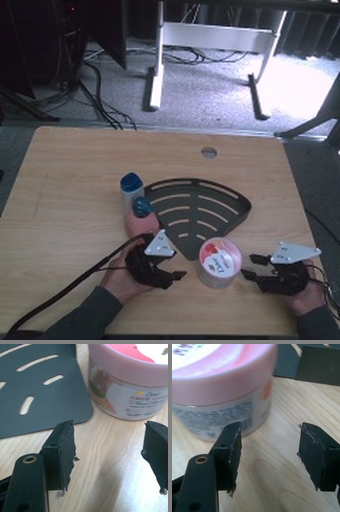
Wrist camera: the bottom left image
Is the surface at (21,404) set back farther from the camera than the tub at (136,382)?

Yep

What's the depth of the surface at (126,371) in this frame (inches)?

4.2 in

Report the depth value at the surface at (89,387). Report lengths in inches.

6.6 in

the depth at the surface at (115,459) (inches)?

5.3 in

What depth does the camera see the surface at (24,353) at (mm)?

208 mm

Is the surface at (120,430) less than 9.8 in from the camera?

Yep

